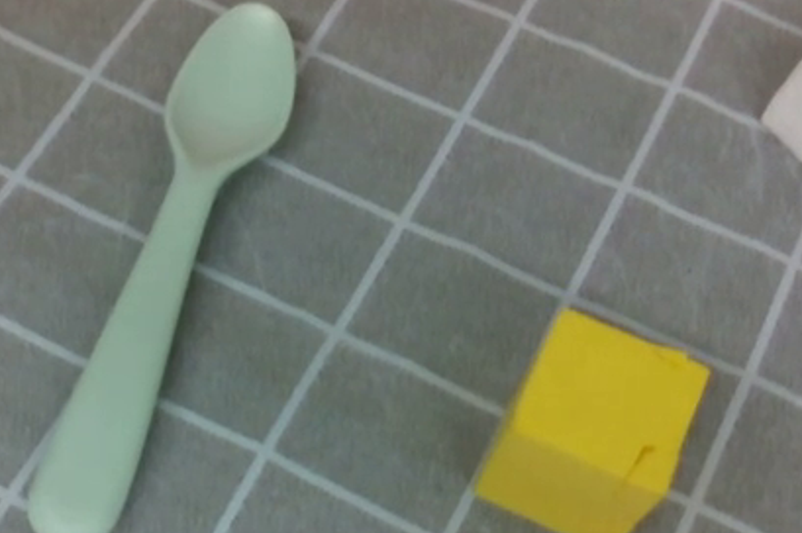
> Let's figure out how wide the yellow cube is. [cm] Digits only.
3.6
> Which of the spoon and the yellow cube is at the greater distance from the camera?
spoon
